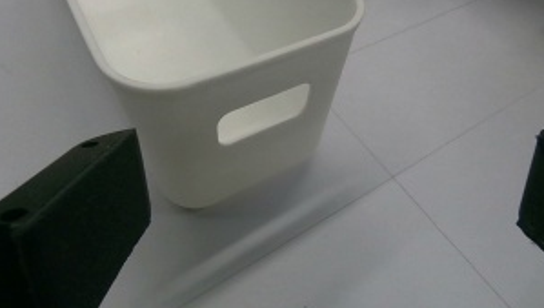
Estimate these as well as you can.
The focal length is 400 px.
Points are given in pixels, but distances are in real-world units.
Straight-line distance, the spot at <71, 73> to the spot at <190, 221>: 12.8 centimetres.
The estimated distance from the spot at <259, 126> to the spot at <508, 194> is 15.2 centimetres.
The estimated depth of the spot at <190, 84> from the camera is 12.4 centimetres.
The spot at <71, 73> appears at a camera distance of 25.6 centimetres.
The spot at <259, 126> lies at roughly 16.6 centimetres from the camera.
The camera sees the spot at <508, 194> at a depth of 21.3 centimetres.
The distance of the spot at <190, 84> from the spot at <499, 115> is about 21.2 centimetres.
The camera sees the spot at <499, 115> at a depth of 24.7 centimetres.
